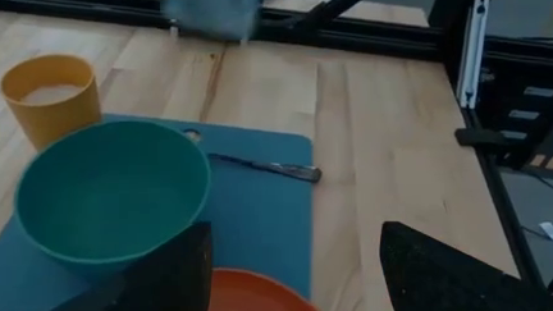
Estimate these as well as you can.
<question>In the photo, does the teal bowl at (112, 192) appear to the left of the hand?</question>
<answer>yep</answer>
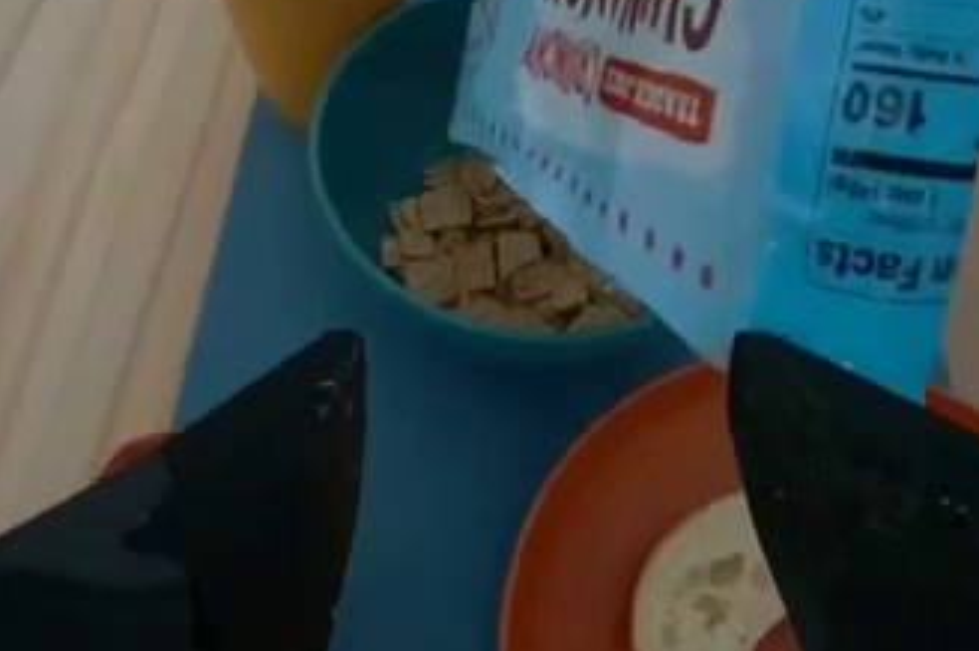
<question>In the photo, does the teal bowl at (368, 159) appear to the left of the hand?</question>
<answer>yep</answer>
